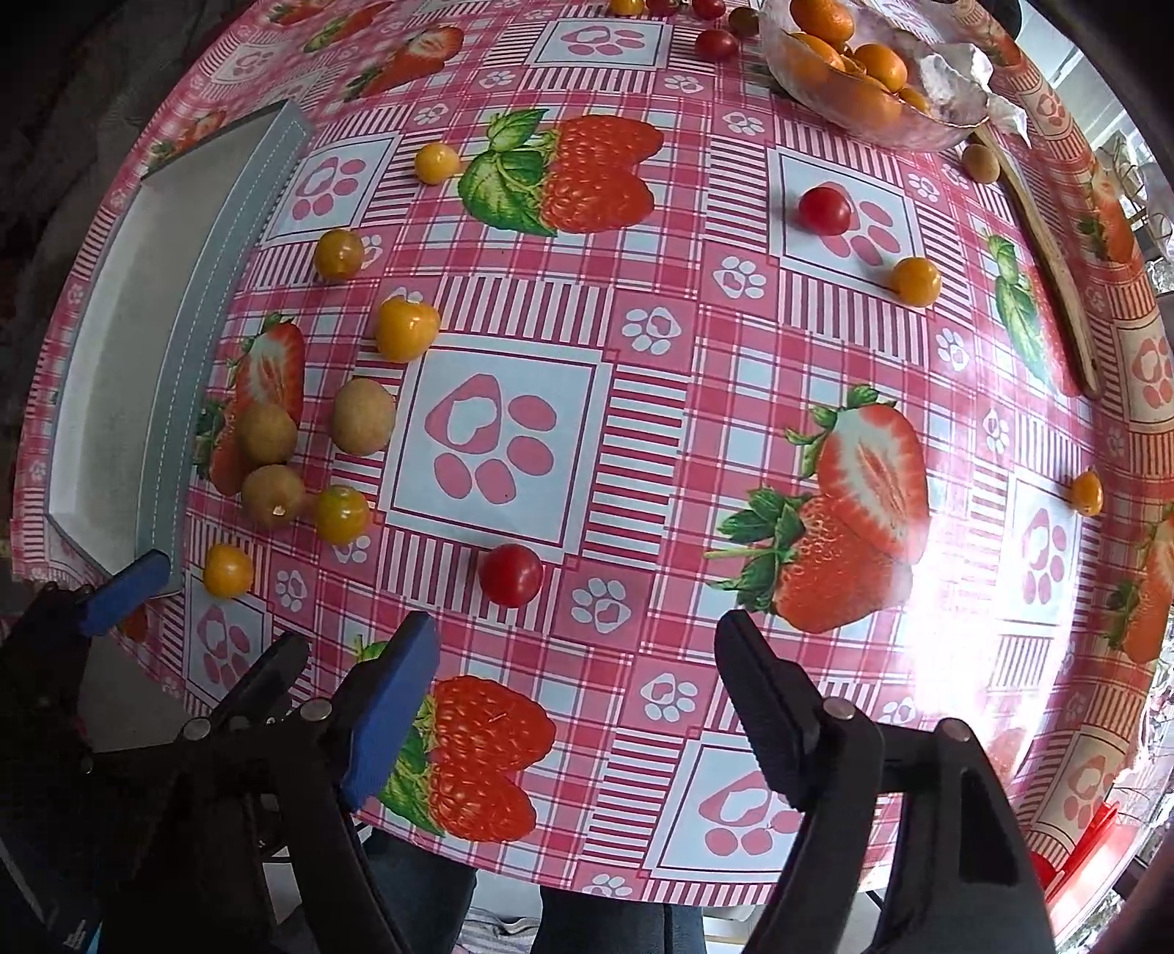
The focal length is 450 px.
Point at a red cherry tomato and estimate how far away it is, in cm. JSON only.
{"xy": [507, 571], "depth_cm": 13.4}
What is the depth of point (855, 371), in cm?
13.5
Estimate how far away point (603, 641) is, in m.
0.144
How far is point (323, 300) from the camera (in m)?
0.163
